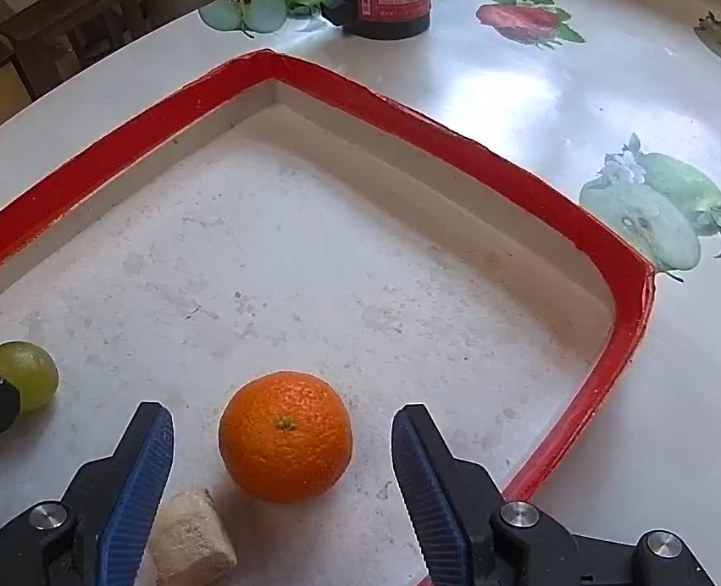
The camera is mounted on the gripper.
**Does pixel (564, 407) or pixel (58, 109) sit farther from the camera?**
pixel (58, 109)

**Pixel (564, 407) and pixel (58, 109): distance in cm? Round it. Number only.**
28

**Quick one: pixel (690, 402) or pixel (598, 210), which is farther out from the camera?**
pixel (598, 210)

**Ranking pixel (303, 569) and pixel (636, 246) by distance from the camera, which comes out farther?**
pixel (636, 246)

